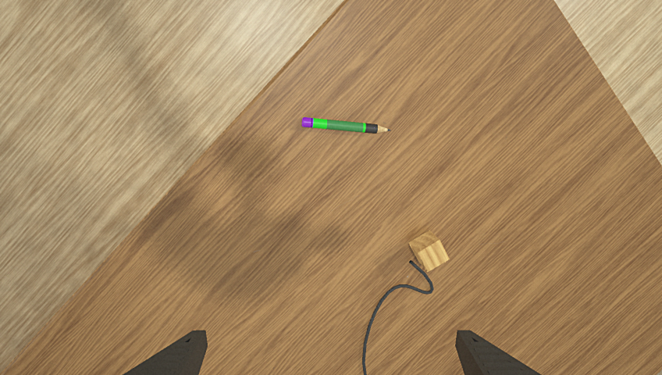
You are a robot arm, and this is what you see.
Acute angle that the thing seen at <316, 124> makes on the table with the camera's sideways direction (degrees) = 7 degrees
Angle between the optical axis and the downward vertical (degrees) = 20 degrees
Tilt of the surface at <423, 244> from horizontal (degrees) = 89 degrees
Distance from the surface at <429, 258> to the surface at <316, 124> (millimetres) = 179 mm
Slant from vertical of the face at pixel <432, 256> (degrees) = 90 degrees
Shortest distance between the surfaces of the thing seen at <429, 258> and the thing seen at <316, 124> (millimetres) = 120 mm
